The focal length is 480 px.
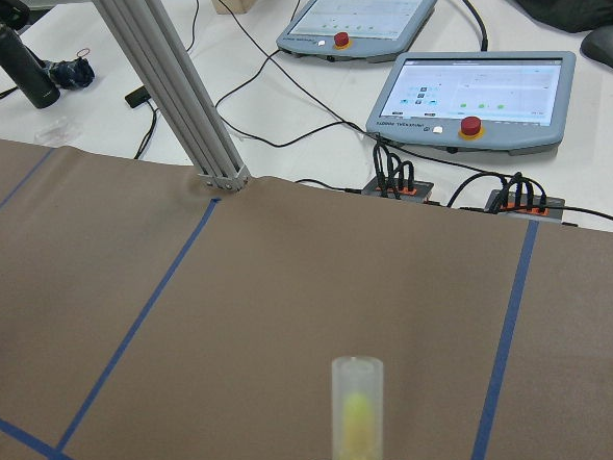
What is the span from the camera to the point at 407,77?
84.5 centimetres

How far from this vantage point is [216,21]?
4.064 ft

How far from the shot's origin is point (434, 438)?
41.5 centimetres

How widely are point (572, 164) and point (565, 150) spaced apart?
3.1 centimetres

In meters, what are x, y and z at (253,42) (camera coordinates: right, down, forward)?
(-0.124, -0.439, 1.125)

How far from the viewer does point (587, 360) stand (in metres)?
0.42

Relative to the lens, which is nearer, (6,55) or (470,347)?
(470,347)

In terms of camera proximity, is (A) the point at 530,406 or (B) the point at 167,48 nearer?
(A) the point at 530,406

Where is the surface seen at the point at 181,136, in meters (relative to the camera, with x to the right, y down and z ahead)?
(-0.159, -0.119, 0.616)

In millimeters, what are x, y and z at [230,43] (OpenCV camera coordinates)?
(-181, -446, 1150)

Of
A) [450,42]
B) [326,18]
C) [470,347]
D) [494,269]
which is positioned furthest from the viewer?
[326,18]

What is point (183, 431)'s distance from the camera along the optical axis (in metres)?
0.48

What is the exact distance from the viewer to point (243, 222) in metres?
0.63

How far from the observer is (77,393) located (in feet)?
1.78

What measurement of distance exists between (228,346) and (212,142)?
9.84 inches

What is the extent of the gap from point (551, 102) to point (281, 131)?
45.3cm

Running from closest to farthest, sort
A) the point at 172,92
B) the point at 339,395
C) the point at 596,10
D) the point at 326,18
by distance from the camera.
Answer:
the point at 339,395
the point at 172,92
the point at 596,10
the point at 326,18

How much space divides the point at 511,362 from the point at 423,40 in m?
0.72

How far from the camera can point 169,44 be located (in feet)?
1.66

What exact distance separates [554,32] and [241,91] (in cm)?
60.7

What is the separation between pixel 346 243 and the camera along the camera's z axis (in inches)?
22.31

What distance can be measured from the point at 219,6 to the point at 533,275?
1083 mm
